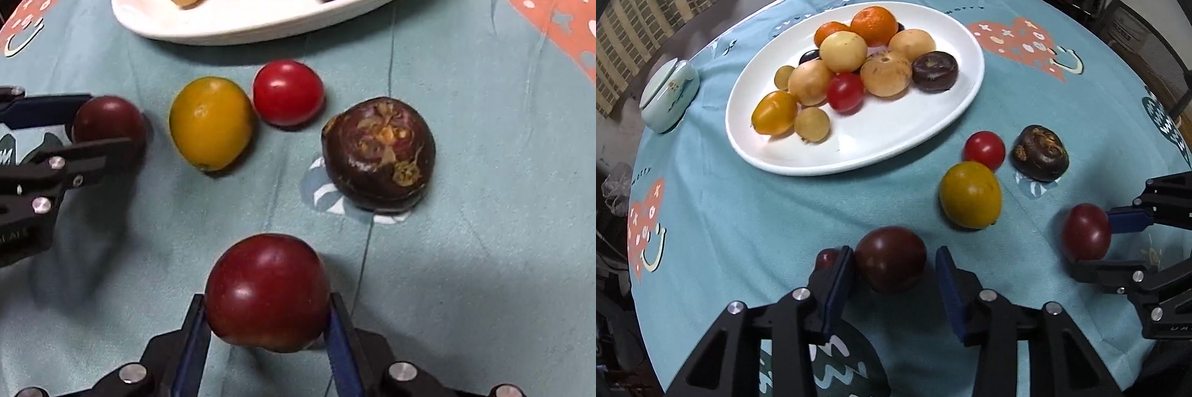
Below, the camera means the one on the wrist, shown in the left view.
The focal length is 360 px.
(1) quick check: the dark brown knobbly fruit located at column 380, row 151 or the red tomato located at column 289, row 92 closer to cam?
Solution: The dark brown knobbly fruit
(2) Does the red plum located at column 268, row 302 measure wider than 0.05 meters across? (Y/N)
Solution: N
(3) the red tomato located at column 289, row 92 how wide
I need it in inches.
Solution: 1.3 inches
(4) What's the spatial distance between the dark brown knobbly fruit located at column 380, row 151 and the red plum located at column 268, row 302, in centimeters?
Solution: 6.7 centimeters
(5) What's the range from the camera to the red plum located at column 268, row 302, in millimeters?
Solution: 98 millimeters
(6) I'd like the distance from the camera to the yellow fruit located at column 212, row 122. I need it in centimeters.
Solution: 14.3 centimeters
